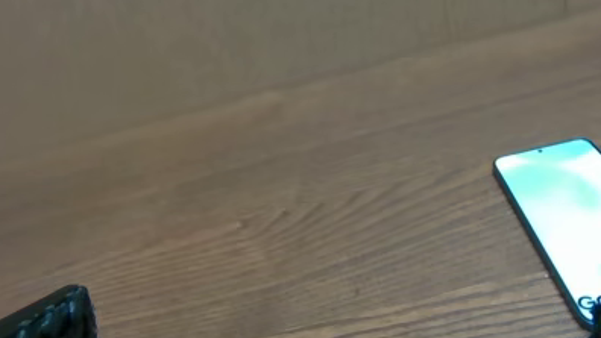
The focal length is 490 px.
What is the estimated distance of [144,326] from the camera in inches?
13.82

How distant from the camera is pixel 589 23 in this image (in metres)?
0.534

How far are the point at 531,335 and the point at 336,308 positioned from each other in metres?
0.114

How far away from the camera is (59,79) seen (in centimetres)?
58.9

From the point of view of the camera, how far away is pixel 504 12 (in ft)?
1.842

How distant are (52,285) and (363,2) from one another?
1.365 ft

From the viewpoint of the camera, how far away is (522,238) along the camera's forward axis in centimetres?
31.1

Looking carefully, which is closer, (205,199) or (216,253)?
(216,253)

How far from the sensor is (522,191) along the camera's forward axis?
33.3 cm

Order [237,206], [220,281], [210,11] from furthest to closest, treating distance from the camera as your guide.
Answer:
[210,11] > [237,206] > [220,281]

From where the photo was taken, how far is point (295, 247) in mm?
369

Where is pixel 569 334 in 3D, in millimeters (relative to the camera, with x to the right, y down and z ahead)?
(140, 86, 251)

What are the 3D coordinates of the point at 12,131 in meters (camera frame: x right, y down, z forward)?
(-0.351, -0.047, 0.625)

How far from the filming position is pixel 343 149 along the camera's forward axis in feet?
1.515

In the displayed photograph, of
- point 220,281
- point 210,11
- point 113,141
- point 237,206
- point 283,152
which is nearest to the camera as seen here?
point 220,281

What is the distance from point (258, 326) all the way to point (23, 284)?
0.235m

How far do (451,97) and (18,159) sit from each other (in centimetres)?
54.5

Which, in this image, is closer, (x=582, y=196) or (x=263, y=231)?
(x=582, y=196)

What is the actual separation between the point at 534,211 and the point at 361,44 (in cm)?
32.7

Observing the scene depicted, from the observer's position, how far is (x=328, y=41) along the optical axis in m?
0.575

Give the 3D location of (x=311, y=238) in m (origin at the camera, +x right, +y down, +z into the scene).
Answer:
(0.009, 0.051, 0.372)

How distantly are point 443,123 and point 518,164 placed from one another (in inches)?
4.21

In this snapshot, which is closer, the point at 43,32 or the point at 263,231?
the point at 263,231
